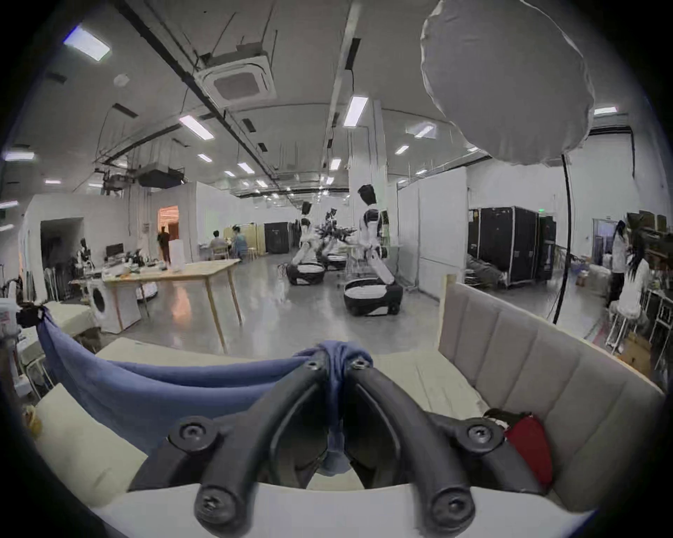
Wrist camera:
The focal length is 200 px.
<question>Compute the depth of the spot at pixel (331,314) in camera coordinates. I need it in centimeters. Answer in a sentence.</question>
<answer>From the viewpoint of this photo, the spot at pixel (331,314) is 243.0 centimeters away.</answer>
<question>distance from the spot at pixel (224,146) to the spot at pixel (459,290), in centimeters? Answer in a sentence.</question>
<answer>Taking depth into account, the spot at pixel (224,146) and the spot at pixel (459,290) are 934.7 centimeters apart.</answer>
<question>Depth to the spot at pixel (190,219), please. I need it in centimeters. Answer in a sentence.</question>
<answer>The spot at pixel (190,219) lies at roughly 549.2 centimeters from the camera.</answer>
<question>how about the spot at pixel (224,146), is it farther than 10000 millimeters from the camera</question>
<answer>no</answer>
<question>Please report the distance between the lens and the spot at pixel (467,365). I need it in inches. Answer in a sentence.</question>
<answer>The spot at pixel (467,365) appears at a camera distance of 23.6 inches.</answer>
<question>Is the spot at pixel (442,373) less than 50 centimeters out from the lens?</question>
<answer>no</answer>
